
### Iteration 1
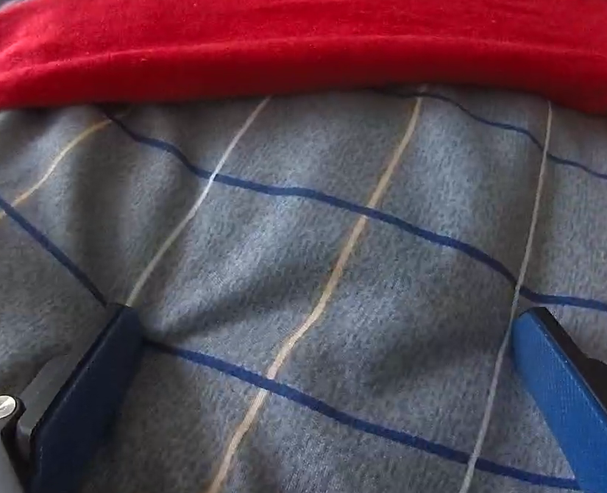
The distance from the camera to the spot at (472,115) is 13.4 cm.
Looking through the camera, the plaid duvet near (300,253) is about 11.1 cm away.
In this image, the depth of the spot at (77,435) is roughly 7.3 cm.

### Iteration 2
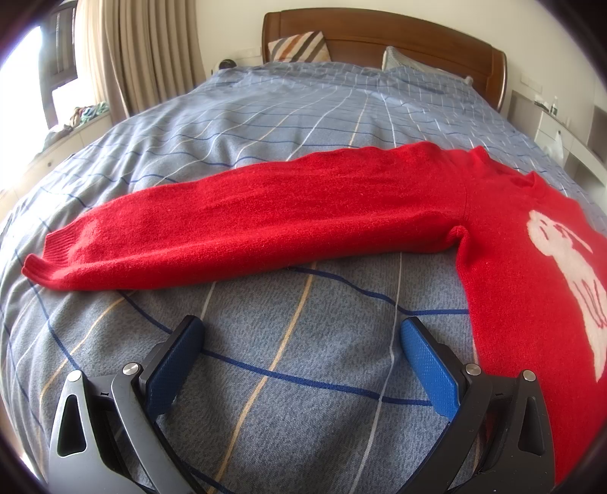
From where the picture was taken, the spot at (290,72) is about 79.7 cm away.
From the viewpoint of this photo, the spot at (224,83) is 72.7 cm away.

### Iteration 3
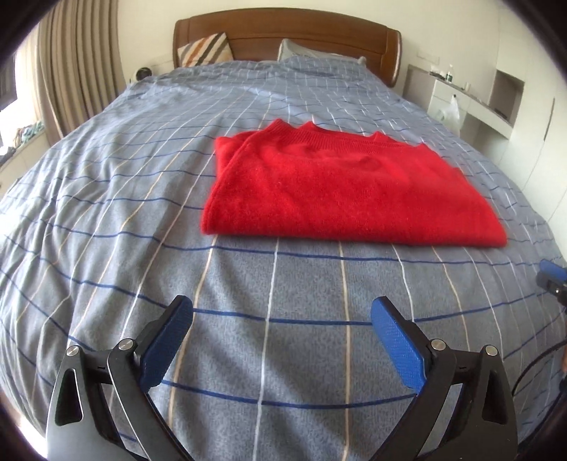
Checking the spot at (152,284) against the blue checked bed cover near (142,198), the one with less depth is the spot at (152,284).
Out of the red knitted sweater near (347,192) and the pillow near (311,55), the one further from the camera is the pillow.
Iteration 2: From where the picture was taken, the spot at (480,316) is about 8.3 cm away.
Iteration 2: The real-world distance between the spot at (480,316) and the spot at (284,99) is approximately 47.8 cm.
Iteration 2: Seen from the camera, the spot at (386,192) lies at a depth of 14.5 cm.
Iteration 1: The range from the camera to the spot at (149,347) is 9.7 cm.
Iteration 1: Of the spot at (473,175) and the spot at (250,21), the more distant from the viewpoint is the spot at (250,21).
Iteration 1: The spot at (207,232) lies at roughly 11.7 cm from the camera.
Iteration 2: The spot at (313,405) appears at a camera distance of 6.6 cm.
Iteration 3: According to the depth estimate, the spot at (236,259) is 16.0 cm from the camera.
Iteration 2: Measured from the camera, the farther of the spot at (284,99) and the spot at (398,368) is the spot at (284,99).
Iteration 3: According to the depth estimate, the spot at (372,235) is 16.9 cm from the camera.
